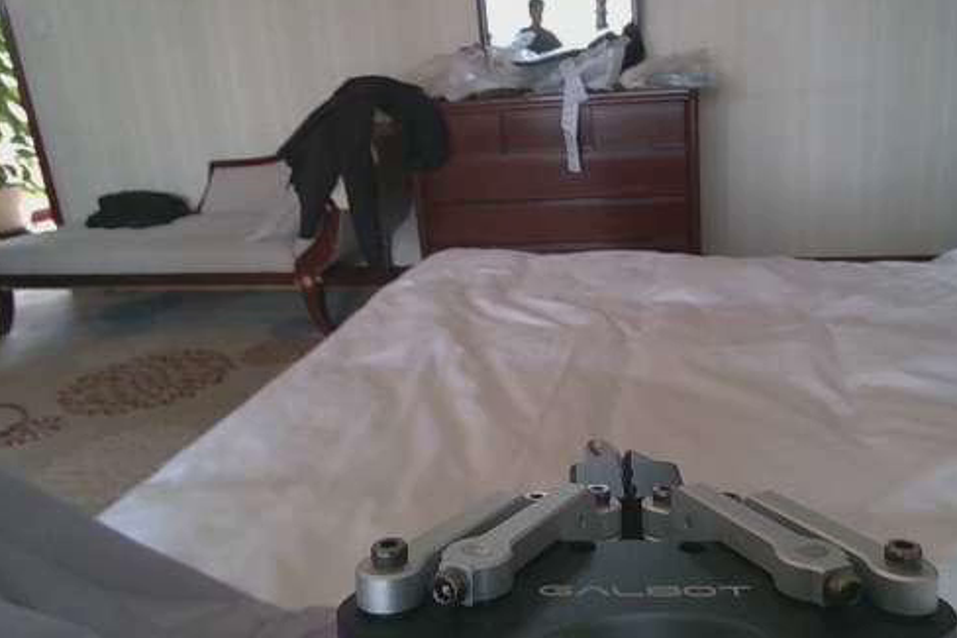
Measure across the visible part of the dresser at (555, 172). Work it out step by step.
Real span ~ 110.9 cm
Opposite edges: (422, 173), (696, 171)
Span in the image = sqrt((696 - 422)**2 + (173 - 171)**2) = 274 px
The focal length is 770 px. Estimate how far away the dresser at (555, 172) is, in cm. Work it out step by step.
Depth = focal length * real span / span in the image = 770 * 110.9 / 274 = 311.7 cm
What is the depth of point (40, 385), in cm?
278.9
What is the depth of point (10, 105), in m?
4.97
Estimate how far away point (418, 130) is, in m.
2.99
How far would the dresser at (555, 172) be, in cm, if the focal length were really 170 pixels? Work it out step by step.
Depth = focal length * real span / span in the image = 170 * 110.9 / 274 = 68.8 cm
